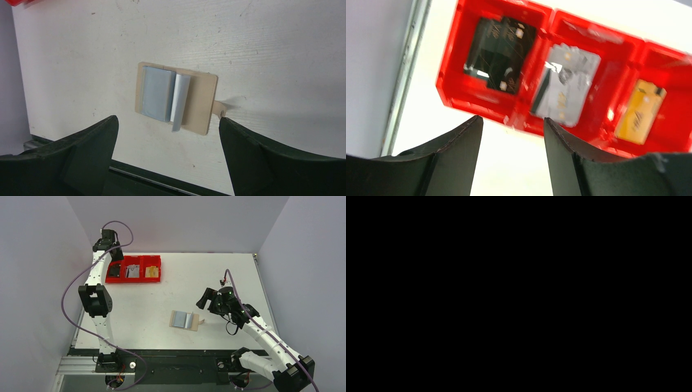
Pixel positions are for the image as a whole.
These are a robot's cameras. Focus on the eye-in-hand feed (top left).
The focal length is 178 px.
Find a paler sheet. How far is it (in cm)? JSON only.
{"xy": [180, 102], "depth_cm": 31.3}
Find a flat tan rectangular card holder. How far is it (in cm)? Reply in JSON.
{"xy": [201, 102], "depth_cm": 30.3}
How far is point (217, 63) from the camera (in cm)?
28.2
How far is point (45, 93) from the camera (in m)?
0.549
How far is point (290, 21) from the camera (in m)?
0.228
